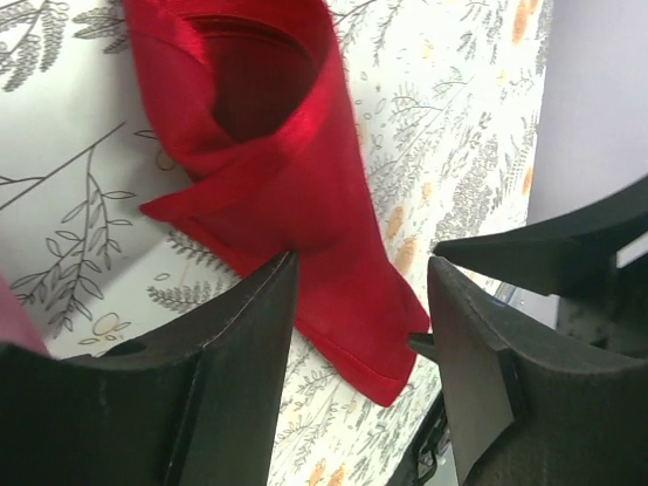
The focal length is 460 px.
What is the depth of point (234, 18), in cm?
13.6
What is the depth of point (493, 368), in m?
0.07
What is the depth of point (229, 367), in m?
0.08
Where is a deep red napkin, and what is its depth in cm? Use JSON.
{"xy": [240, 64], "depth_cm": 14.3}
